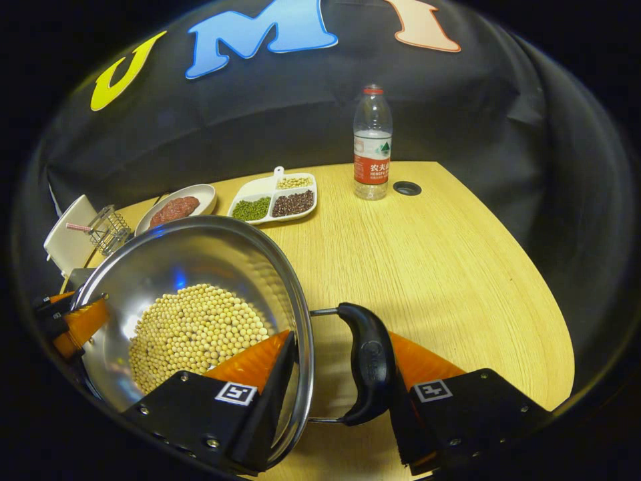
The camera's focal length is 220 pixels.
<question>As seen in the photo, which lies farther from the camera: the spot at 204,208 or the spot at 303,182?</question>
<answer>The spot at 303,182</answer>
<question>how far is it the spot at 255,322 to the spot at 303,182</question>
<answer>Roughly 0.326 m</answer>
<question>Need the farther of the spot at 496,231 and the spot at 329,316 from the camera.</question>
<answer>The spot at 496,231</answer>
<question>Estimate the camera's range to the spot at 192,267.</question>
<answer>Roughly 0.213 m</answer>
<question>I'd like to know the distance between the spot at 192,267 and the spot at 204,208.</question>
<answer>Roughly 0.191 m</answer>
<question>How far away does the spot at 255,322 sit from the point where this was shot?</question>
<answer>Roughly 0.181 m</answer>
